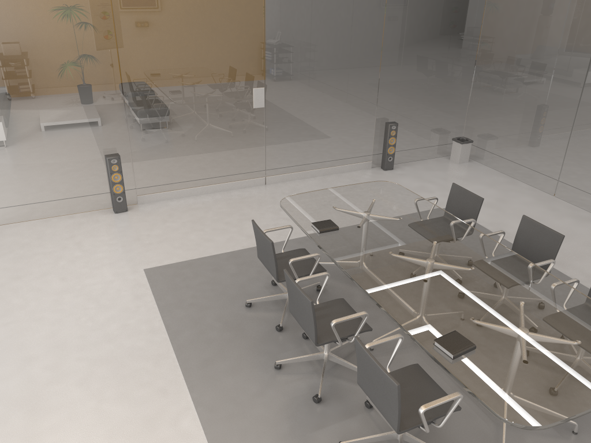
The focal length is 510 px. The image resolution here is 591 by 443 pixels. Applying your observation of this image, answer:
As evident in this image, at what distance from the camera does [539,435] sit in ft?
10.9

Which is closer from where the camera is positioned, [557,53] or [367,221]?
[367,221]

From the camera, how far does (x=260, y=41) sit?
618cm

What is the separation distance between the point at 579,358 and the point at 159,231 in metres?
4.29

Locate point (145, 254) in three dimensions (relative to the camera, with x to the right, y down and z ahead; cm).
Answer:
(-155, 34, 529)

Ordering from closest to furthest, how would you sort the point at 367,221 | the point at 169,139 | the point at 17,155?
1. the point at 367,221
2. the point at 17,155
3. the point at 169,139

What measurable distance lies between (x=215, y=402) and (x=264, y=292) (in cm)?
137

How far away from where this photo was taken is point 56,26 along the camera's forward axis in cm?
523

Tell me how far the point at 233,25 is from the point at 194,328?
3.62m

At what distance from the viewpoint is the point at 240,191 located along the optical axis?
6798 mm

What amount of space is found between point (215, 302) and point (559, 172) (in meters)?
4.91

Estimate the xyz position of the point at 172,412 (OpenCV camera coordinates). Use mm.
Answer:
(-822, 1282, 3429)

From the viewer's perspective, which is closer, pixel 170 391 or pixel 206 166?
pixel 170 391

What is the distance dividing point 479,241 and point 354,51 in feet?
11.9

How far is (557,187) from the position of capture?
22.3ft

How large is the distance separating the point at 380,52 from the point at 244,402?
16.9 ft

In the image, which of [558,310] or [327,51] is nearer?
[558,310]

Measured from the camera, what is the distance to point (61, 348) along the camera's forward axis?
398 cm

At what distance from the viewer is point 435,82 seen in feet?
24.7

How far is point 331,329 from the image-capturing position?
3.58 meters

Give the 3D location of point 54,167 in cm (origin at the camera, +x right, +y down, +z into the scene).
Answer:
(-272, -61, 579)

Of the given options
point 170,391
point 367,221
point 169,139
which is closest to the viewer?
point 170,391

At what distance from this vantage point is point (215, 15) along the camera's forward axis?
5833 millimetres
